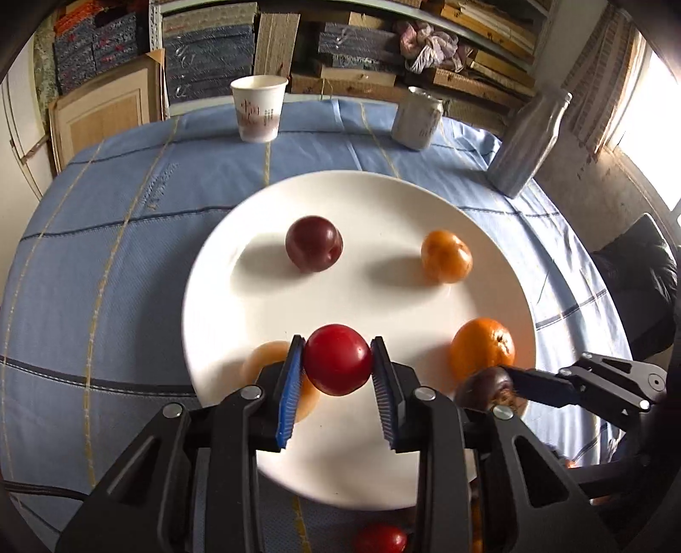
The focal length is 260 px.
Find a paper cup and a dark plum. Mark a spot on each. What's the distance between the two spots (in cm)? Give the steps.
Paper cup: pixel (258, 108), depth ≈ 25.5 cm
Dark plum: pixel (313, 242), depth ≈ 16.9 cm
Difference in the image plane ≈ 19.9 cm
Depth difference = 25.5 - 16.9 = 8.6 cm
Straight-line distance = sqrt(difference in the image plane^2 + depth difference^2) = sqrt(19.9^2 + 8.6^2) = 21.7 cm
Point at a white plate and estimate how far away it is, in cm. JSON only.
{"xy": [425, 204], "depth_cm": 23.1}
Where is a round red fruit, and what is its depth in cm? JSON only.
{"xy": [336, 364], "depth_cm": 10.3}
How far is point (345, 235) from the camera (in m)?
0.218
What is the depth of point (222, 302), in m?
0.159
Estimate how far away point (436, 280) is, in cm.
20.9
